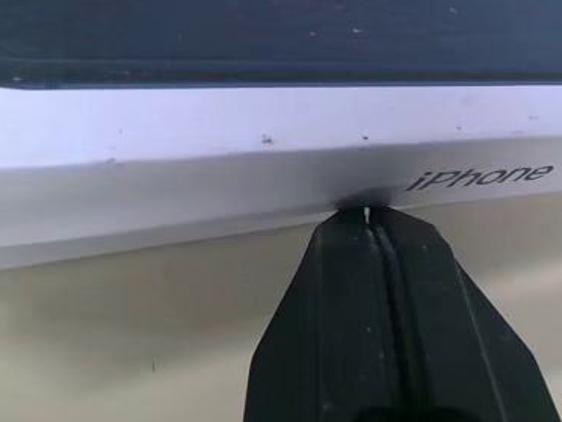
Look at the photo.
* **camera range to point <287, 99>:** 0.076 m
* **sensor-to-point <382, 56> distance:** 0.082 m
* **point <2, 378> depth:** 0.099 m
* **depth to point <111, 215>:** 0.081 m
